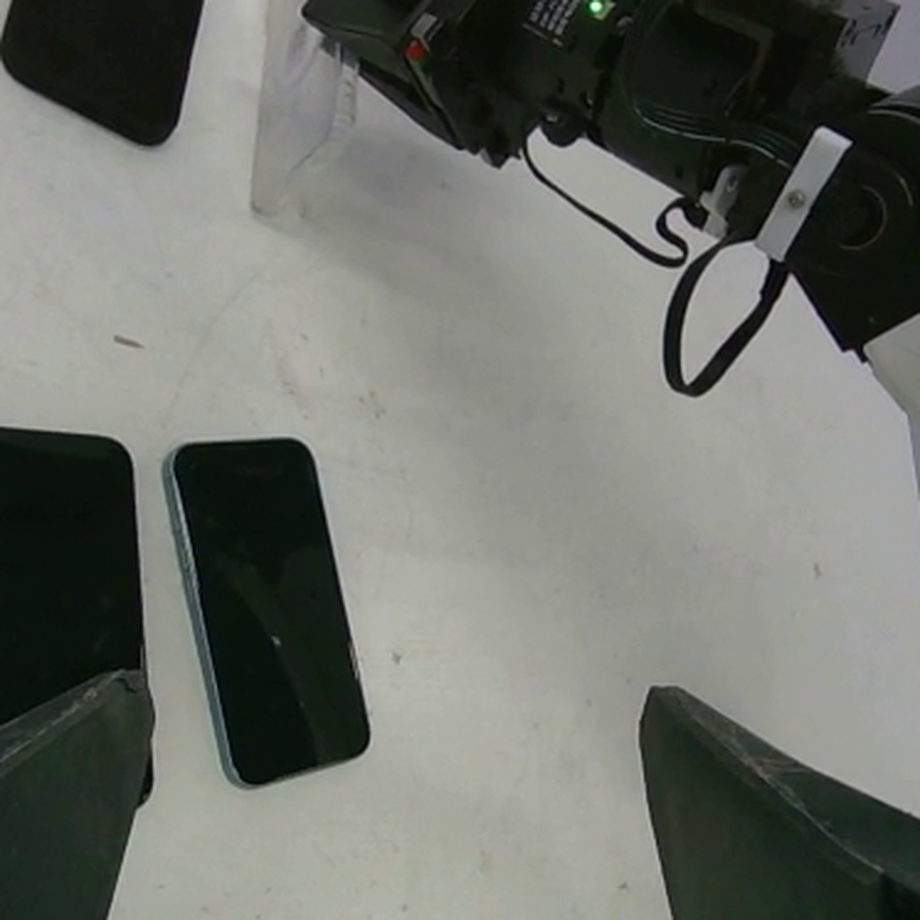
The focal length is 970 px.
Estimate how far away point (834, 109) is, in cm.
29.7
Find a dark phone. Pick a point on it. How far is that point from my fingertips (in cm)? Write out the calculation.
Where the fingertips would meet: at (391, 702), depth ≈ 14.9 cm
Dark phone: at (109, 50), depth ≈ 42.0 cm
Forward = object depth − fingertip depth = 42.0 − 14.9 = 27.1 cm
Right of the fingertips ≈ -13.2 cm
Down from the fingertips ≈ -25.3 cm
Distance = √(forward² + right² + down²) = √(27.1² + (-13.2)² + (-25.3)²) = 39.4 cm
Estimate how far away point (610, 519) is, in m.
0.577
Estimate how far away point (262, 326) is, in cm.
45.0
